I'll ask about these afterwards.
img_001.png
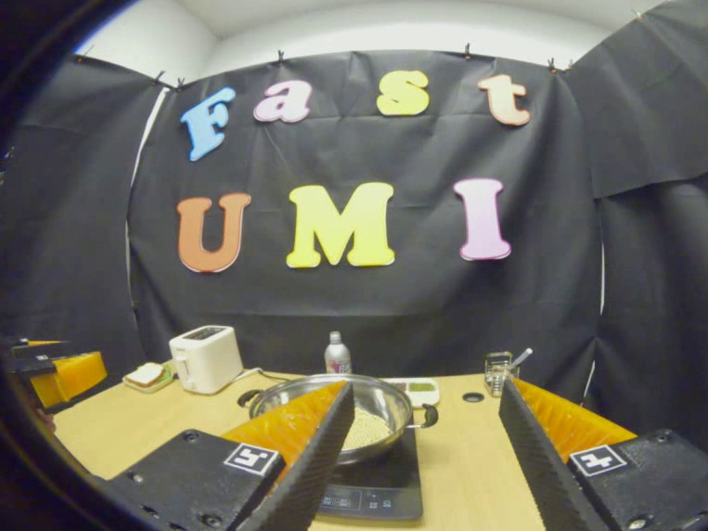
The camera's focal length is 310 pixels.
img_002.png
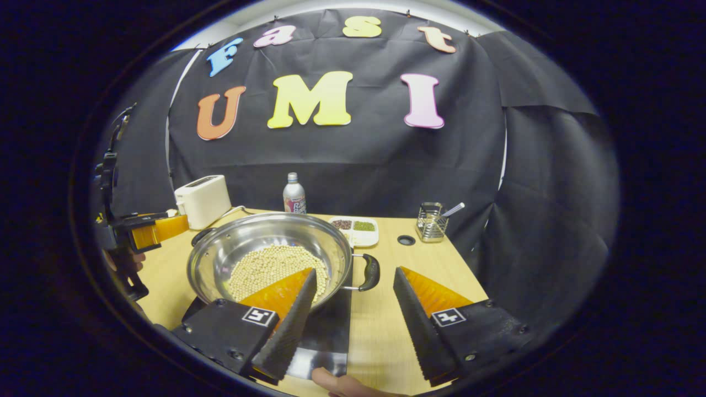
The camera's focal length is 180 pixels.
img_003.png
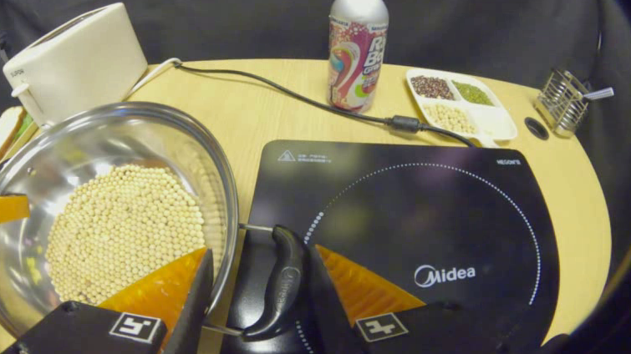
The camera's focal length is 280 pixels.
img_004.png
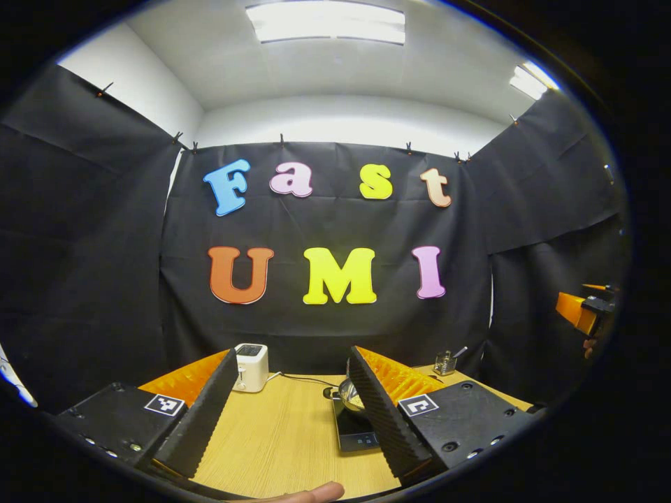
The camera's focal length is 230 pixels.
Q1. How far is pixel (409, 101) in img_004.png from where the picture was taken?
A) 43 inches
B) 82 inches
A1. B

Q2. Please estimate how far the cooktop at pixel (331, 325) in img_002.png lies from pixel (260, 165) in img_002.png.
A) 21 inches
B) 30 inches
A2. B

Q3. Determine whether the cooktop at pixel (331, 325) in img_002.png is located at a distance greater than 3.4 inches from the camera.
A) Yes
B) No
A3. A

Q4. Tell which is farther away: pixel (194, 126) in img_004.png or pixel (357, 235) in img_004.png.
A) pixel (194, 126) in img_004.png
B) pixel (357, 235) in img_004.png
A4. A

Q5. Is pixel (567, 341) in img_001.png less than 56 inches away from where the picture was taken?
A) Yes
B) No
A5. A

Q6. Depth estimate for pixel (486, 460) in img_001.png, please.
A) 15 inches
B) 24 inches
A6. A

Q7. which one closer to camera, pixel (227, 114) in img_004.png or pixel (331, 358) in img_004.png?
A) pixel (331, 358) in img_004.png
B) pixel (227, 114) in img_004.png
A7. A

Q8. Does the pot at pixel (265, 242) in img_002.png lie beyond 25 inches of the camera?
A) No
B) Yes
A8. A

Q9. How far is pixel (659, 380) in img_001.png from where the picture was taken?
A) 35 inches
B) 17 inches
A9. B

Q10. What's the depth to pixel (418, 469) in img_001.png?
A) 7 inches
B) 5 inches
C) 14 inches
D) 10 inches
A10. C

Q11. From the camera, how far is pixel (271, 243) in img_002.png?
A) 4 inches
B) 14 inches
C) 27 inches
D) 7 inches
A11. B

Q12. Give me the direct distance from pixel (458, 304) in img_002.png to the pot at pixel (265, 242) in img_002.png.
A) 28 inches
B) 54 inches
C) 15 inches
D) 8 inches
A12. C

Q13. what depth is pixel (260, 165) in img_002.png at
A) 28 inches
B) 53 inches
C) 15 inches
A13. A

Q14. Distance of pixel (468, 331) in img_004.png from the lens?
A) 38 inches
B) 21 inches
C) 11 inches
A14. A

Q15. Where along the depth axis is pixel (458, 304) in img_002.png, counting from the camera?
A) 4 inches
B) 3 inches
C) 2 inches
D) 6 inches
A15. B

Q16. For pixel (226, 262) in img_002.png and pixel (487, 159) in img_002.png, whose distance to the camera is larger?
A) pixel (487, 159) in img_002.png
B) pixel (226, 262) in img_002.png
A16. A

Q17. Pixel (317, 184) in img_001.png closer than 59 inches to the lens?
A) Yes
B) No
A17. A

